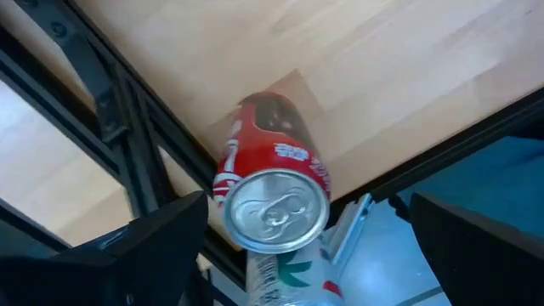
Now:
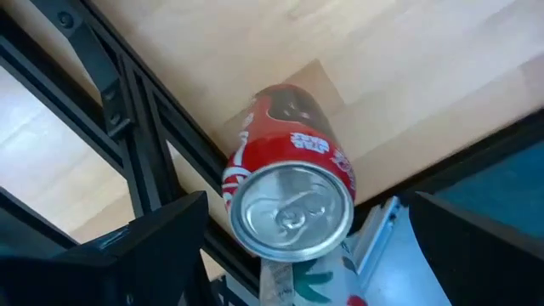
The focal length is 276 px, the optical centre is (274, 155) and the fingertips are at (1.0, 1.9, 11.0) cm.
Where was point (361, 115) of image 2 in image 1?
[338, 119]
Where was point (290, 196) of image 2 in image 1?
[274, 198]
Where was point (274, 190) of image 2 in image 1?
[261, 193]
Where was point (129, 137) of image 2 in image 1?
[124, 143]
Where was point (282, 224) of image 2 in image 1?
[267, 222]
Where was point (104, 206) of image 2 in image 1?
[91, 207]
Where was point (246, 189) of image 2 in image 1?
[236, 192]
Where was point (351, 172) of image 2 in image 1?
[327, 176]
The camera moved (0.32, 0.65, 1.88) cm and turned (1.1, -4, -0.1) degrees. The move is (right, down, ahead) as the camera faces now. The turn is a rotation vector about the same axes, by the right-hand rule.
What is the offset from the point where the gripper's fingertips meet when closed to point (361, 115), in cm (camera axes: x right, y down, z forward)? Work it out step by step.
In image 1: (338, 119)
Lens distortion: small
Corrected for the turn = (338, 119) rotated by (-1.1, 4, 0.1) degrees = (359, 124)
Disparity in y = 124 − 115 = 9 px, too small to triangulate
Estimated depth ≈ 23.1 cm
Right of the camera = (x − centre x) × depth / focal length = (361 − 274) × 23.1 / 276 = 7.3 cm
Down from the camera = (y − centre y) × depth / focal length = (115 − 155) × 23.1 / 276 = -3.3 cm
Offset = (right, down, depth) − fingertips = (7.3, -3.3, 23.1) − (1.0, 1.9, 11.0) = (6.3, -5.2, 12.1) cm
Between the fingers? no
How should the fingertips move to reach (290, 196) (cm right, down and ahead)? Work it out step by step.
In image 1: (274, 198)
Lens distortion: small
Corrected for the turn = (274, 198) rotated by (-1.1, 4, 0.1) degrees = (293, 204)
Disparity in y = 204 − 196 = 8 px, too small to triangulate
Estimated depth ≈ 12.1 cm
Right of the camera = (x − centre x) × depth / focal length = (290 − 274) × 12.1 / 276 = 0.7 cm
Down from the camera = (y − centre y) × depth / focal length = (196 − 155) × 12.1 / 276 = 1.8 cm
Offset = (right, down, depth) − fingertips = (0.7, 1.8, 12.1) − (1.0, 1.9, 11.0) = (-0.3, -0.1, 1.1) cm
Between the fingers? maybe
